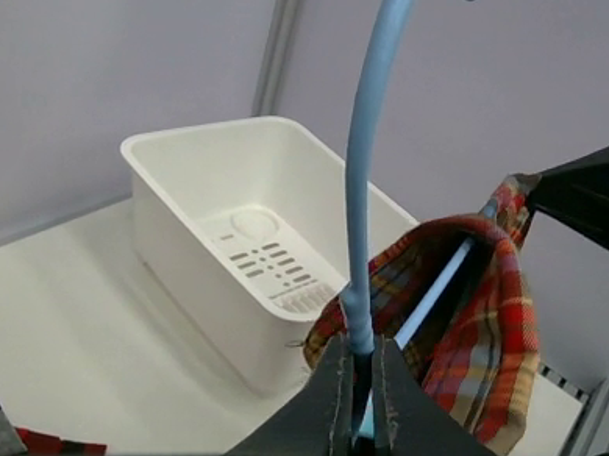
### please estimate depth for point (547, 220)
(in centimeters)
86.0

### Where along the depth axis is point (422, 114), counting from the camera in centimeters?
93.7

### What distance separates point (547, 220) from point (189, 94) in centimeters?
57.2

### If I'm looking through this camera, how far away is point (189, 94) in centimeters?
97.2

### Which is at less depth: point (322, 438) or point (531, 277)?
point (322, 438)

